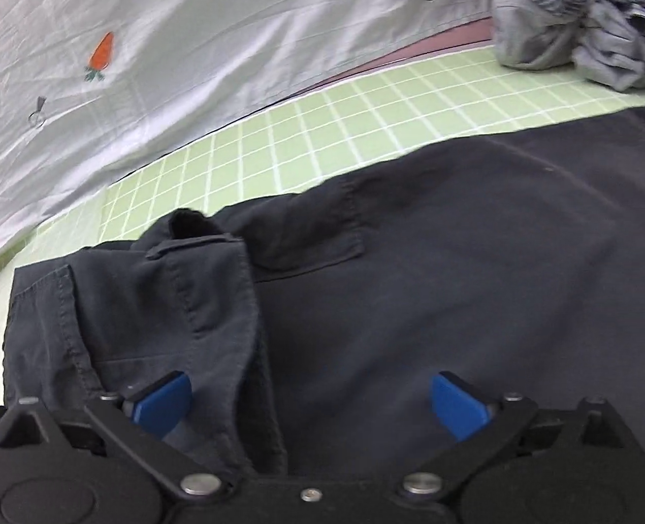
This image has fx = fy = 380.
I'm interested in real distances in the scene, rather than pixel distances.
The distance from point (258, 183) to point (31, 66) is 37.5cm.
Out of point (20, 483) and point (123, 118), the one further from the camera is point (123, 118).
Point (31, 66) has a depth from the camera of 35.3cm.
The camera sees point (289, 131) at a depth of 47.4cm.
